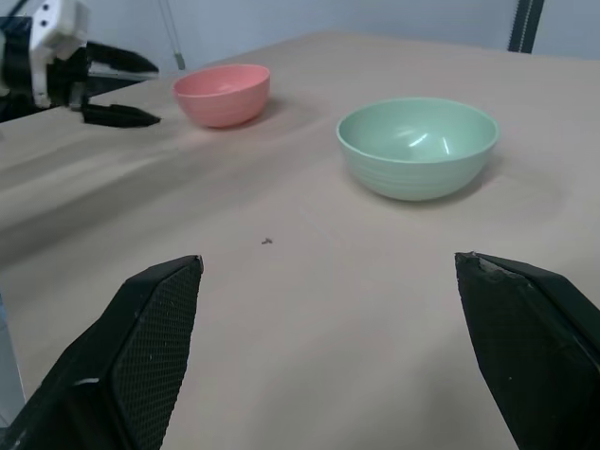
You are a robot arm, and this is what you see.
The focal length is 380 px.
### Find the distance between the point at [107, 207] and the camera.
355 mm

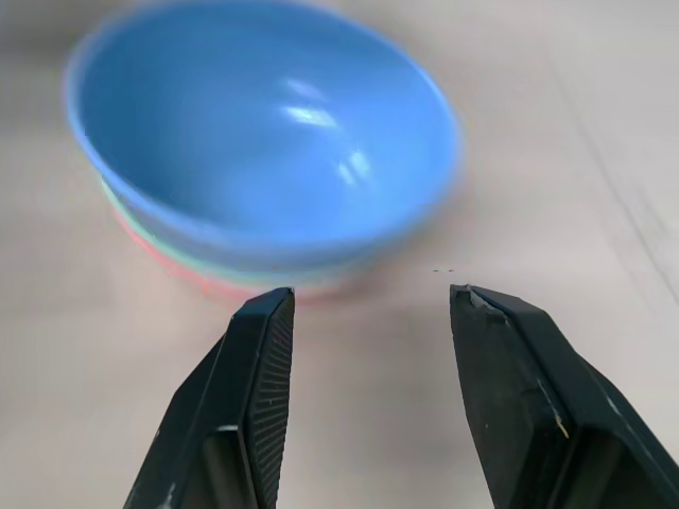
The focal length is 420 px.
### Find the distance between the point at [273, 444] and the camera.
71 mm

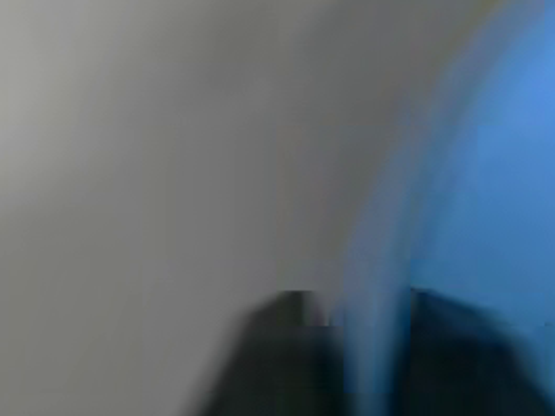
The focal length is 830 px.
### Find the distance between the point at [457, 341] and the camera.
76 mm

